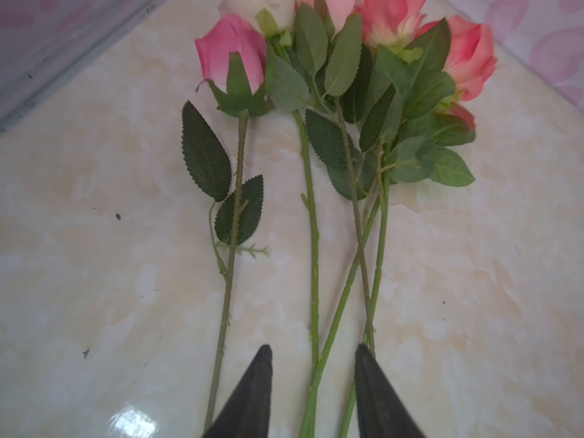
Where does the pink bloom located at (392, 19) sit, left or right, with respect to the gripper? For the pink bloom located at (392, 19), it's right.
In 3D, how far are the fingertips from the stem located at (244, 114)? 16.3 cm.
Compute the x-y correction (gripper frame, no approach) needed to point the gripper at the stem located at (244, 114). You'd move 4.8 cm left and 7.0 cm up.
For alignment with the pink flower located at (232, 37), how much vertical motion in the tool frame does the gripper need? Offset is 11.7 cm up.
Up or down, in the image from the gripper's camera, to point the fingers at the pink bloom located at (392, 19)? Move the hand up.
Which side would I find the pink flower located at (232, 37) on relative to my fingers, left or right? Should be left.
